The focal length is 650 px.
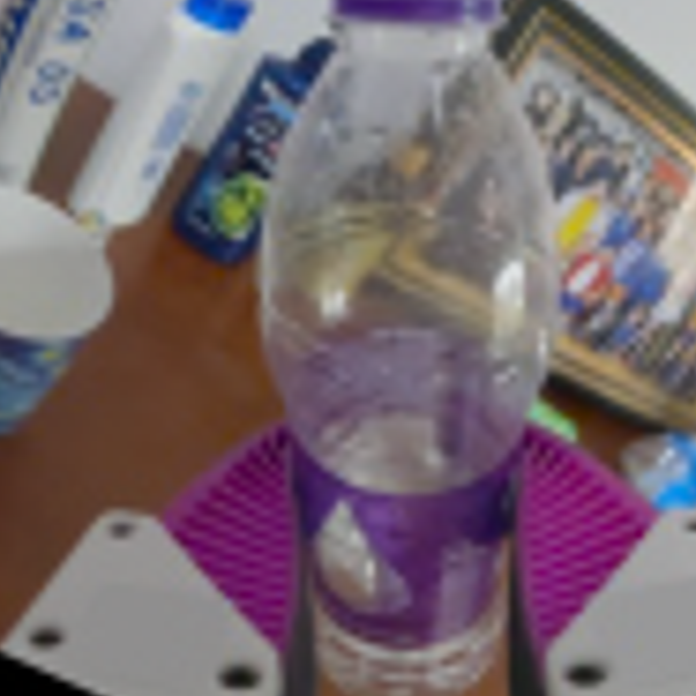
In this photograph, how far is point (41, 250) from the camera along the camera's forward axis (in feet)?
0.98

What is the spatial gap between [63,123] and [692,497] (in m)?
0.74

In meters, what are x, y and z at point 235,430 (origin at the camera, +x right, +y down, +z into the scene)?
(-0.073, 0.057, 0.426)

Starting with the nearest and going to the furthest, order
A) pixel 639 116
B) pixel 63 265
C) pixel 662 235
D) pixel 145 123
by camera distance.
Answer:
pixel 63 265 → pixel 145 123 → pixel 639 116 → pixel 662 235

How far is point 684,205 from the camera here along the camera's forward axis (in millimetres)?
643

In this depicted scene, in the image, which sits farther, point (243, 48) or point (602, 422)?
point (602, 422)

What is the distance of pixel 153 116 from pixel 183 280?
133 millimetres

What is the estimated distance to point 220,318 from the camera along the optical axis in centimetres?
49.7

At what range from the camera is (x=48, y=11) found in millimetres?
307

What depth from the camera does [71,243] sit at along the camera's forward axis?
0.30 m

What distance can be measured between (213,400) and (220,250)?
0.15 meters

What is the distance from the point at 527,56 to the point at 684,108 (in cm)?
18.3

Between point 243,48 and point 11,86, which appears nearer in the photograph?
point 11,86

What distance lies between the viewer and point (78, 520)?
12.29 inches

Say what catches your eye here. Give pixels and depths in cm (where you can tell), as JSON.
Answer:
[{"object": "cup", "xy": [18, 310], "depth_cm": 30.4}, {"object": "bottle", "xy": [407, 310]}]

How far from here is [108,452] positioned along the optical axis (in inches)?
13.92

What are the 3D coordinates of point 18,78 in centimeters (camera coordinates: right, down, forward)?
(-20.2, -14.6, 33.1)

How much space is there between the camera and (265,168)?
484 millimetres
